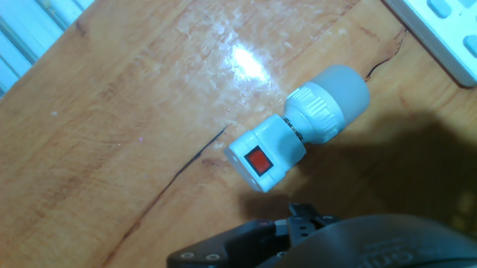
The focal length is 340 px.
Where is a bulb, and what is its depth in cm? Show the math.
Pixel: (325, 104)
Edges: (284, 106), (315, 143)
Size in pixels = √((315 - 284)² + (143 - 106)²) = 48 px
Actual size ≈ 3.8 cm
Distance = focal length · actual size / size in pixels = 340 · 3.8 / 48 = 26.9 cm
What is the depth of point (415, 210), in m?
0.308
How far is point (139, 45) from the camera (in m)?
0.310
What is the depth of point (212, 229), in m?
0.322
